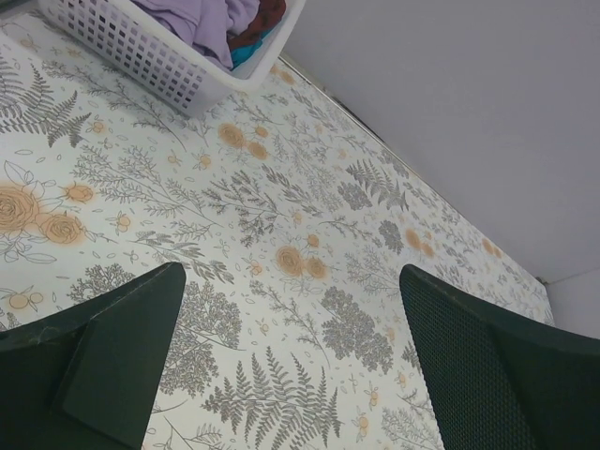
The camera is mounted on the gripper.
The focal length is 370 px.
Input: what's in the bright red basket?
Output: the basket is actually white, and it has lilac, brown and teal-blue cloth in it.
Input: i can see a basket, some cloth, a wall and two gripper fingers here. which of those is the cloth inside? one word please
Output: basket
Input: Does the point at 246,54 fall at a range of less than 200 millimeters from the camera?
Output: Nope
Input: Tell me the distance from the viewpoint to the spot at 69,151.
Output: The camera is 342 millimeters from the spot at 69,151.
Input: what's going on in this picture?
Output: two dark gripper fingers are over a surface printed with ferns and flowers, with a white plastic basket of crumpled cloth at the top left.
